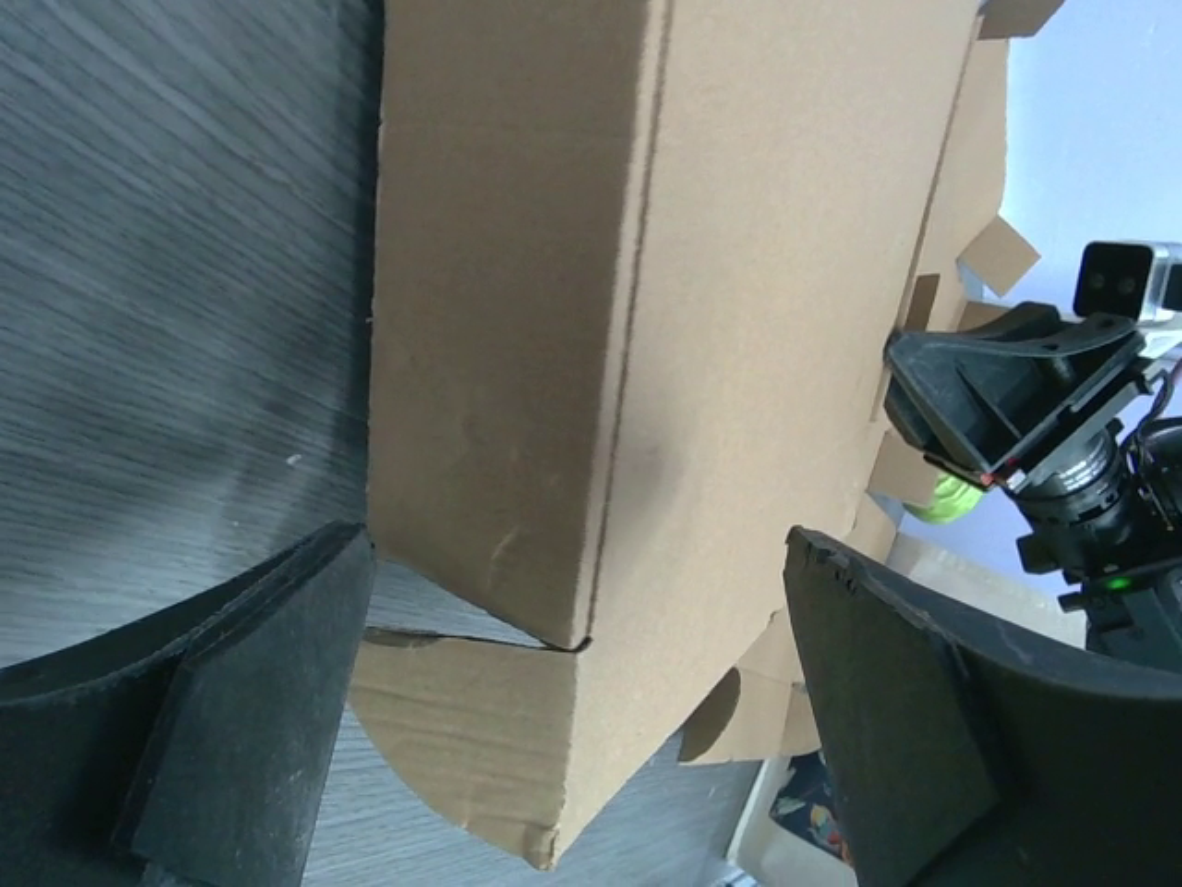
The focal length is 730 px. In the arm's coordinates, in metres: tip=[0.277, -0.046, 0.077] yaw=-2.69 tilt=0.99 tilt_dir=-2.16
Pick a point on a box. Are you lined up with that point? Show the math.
Box: pixel (651, 207)
Going straight down, the gripper lands at: (576, 536)
Offset right in the image ≈ 0.006 m
Offset up in the image ≈ 0.065 m
Image right, in the arm's axes = (cos(yaw), sin(yaw)) = (cos(-2.69), sin(-2.69)) = (-0.900, -0.436)
Image up, in the arm's axes = (-sin(yaw), cos(yaw)) = (0.436, -0.900)
Move = offset right · image right + offset up · image up = 0.006 · (-0.900, -0.436) + 0.065 · (0.436, -0.900) = (0.023, -0.061) m
Goal = tip + move = (0.277, -0.046) + (0.023, -0.061) = (0.300, -0.107) m
Distance to move = √(0.023² + (-0.061)²) = 0.065 m
Lined up (within 0.02 m)? 0.065 ≥ 0.02, so no
